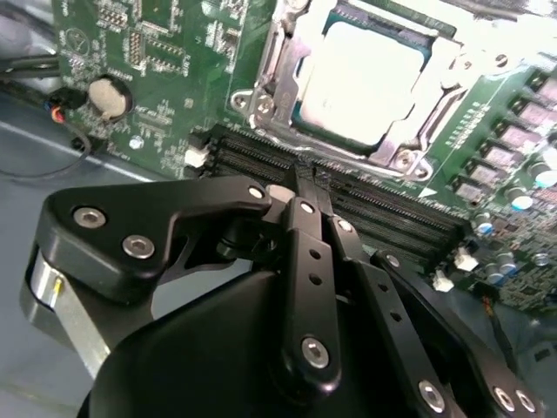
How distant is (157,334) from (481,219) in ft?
0.55

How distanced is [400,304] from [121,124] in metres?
0.17

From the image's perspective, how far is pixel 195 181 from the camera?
0.10 meters

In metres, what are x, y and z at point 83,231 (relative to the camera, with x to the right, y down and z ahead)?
(-0.038, 0.005, 0.068)

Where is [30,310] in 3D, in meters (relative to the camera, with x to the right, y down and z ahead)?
(-0.057, 0.024, 0.078)

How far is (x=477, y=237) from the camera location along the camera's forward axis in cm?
17.4

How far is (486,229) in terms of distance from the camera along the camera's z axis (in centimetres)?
16.9

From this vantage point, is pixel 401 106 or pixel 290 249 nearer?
pixel 290 249

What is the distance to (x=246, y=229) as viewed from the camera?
10.8 centimetres

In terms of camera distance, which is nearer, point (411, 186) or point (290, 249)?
point (290, 249)

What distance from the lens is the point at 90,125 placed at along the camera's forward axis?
0.20m

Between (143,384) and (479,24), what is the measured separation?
15.1cm

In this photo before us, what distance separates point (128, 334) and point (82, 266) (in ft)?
0.06

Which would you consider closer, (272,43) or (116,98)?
(272,43)

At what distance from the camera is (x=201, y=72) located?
0.16m

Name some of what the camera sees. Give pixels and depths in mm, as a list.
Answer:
- cpu cover [277,84]: 151 mm

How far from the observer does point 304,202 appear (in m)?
0.12

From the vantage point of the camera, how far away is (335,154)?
6.66 inches
